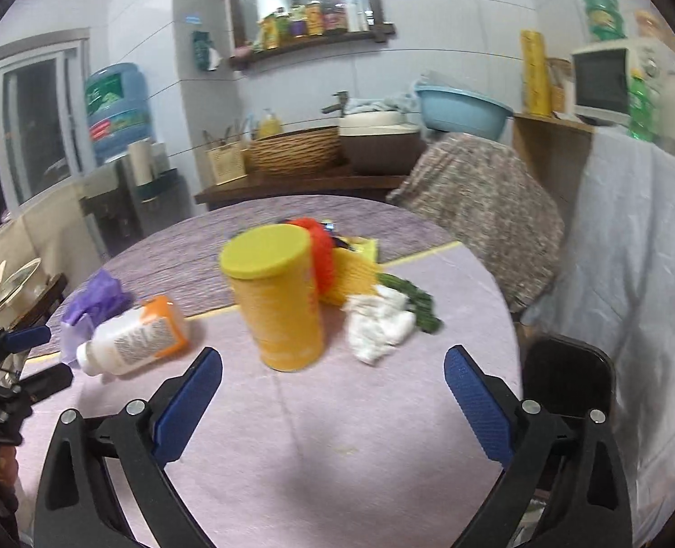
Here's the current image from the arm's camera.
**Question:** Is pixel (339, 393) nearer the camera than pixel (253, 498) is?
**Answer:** no

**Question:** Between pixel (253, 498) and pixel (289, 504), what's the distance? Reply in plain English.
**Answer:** I'd say 1.0 inches.

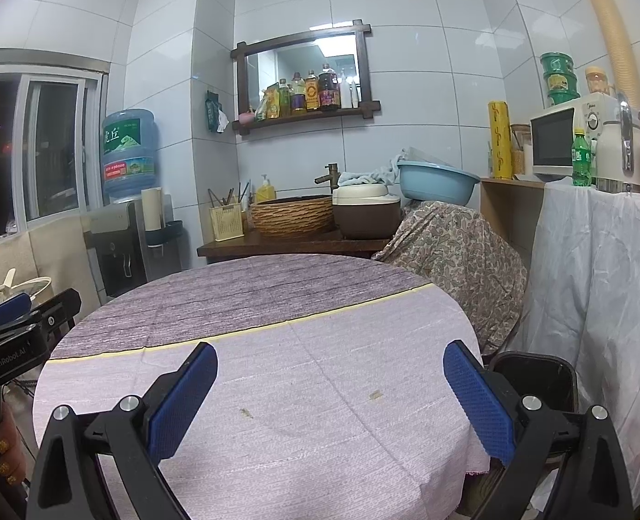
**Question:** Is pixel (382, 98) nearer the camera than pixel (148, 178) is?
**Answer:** no

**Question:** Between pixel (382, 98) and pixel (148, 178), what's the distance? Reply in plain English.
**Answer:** I'd say 45.7 inches.

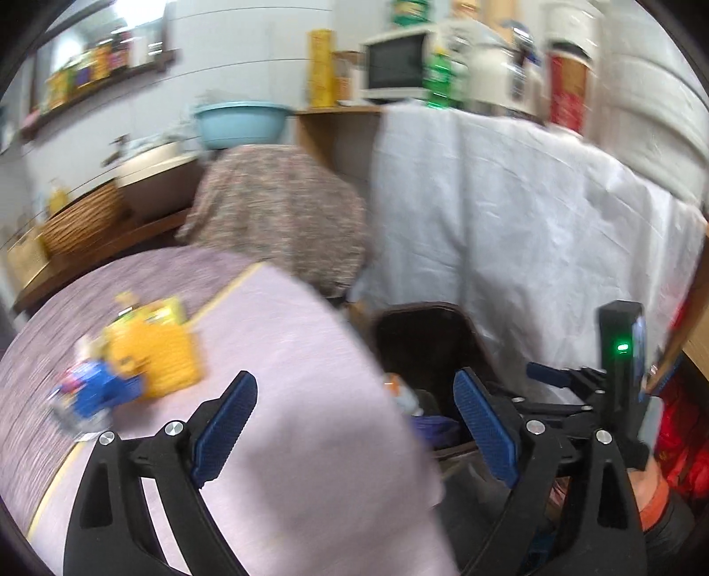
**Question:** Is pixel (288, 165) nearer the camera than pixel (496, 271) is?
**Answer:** no

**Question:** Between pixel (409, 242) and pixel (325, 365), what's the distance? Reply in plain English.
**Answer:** I'd say 17.8 inches.

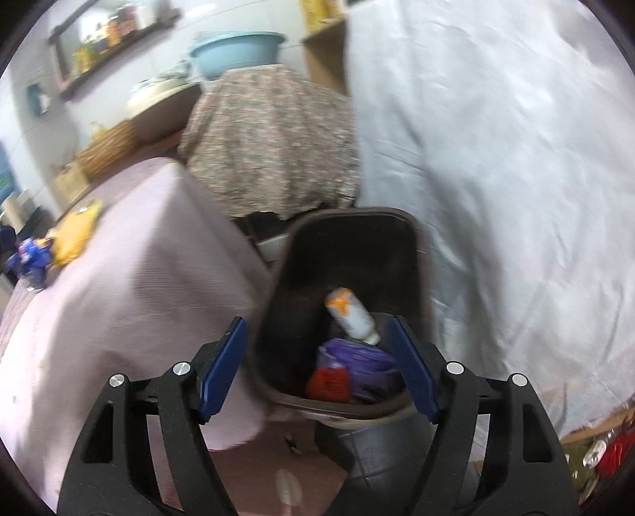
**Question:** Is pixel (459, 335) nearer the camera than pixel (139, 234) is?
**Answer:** no

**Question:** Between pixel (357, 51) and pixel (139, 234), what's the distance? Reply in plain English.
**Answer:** I'd say 20.1 inches.

